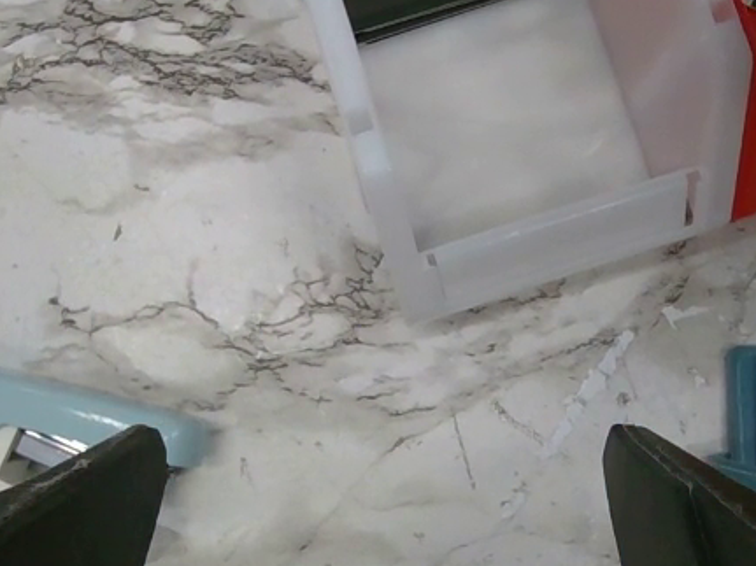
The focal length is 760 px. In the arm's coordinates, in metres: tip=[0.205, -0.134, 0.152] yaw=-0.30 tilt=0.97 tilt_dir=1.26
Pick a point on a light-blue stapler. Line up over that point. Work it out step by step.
Light-blue stapler: at (34, 417)
Where the gripper would land: (397, 431)
Gap right in the picture ~ -0.125 m
Gap up in the picture ~ 0.005 m
Picture right, in the arm's axes = (cos(yaw), sin(yaw)) = (cos(-0.30), sin(-0.30)) = (0.955, -0.296)
Picture up, in the arm's axes = (-sin(yaw), cos(yaw)) = (0.296, 0.955)
Move = gap right * picture right + gap up * picture up = -0.125 * (0.955, -0.296) + 0.005 * (0.296, 0.955) = (-0.118, 0.042) m
Goal = tip + move = (0.205, -0.134) + (-0.118, 0.042) = (0.087, -0.092) m
Distance to move = sqrt((-0.118)**2 + 0.042**2) = 0.125 m
Already lined up (within 0.02 m)? 0.125 >= 0.02, so no
